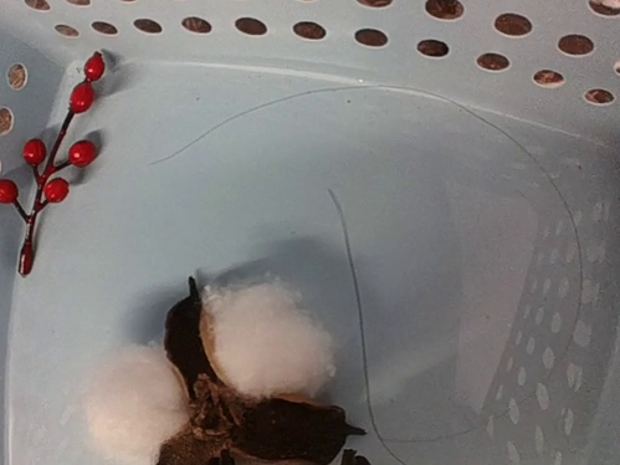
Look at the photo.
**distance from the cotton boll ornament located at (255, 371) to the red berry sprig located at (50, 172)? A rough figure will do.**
9cm

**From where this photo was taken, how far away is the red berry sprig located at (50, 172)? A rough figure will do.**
11cm

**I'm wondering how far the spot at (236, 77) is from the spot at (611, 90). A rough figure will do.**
10cm

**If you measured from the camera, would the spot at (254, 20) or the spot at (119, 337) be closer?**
The spot at (254, 20)

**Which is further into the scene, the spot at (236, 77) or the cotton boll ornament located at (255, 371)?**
The spot at (236, 77)

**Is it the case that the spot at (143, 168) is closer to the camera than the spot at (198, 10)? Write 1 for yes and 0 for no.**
0

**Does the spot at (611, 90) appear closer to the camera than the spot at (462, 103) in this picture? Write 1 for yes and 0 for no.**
1

